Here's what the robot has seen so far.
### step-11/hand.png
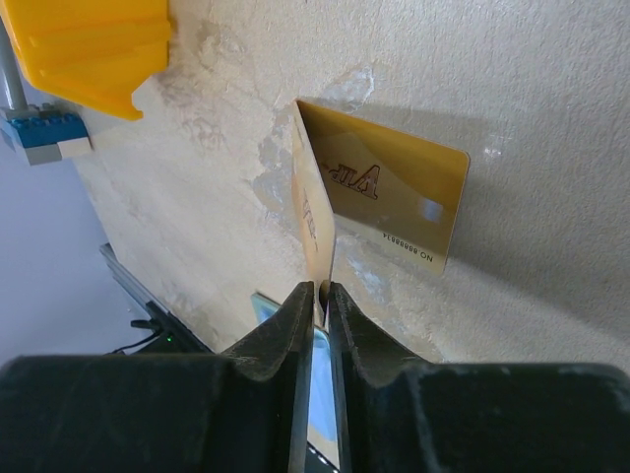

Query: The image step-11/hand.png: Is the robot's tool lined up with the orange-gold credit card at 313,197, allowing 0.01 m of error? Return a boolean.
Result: false
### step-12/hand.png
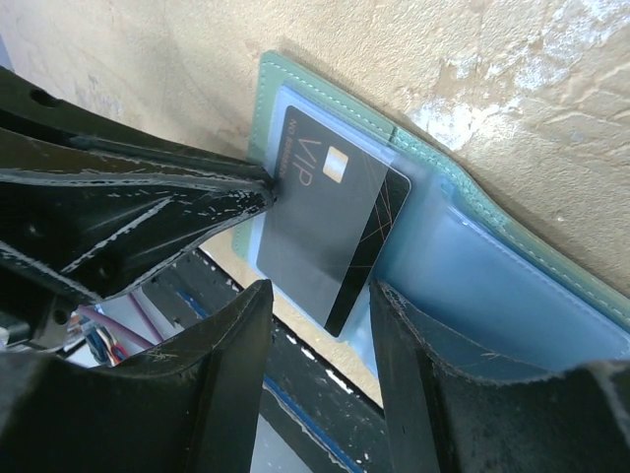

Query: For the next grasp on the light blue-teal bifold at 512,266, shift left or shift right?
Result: right
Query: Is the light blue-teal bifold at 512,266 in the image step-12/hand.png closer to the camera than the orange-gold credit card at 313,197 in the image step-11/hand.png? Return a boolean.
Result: true
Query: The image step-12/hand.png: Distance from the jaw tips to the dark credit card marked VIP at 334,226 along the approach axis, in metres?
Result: ~0.014 m
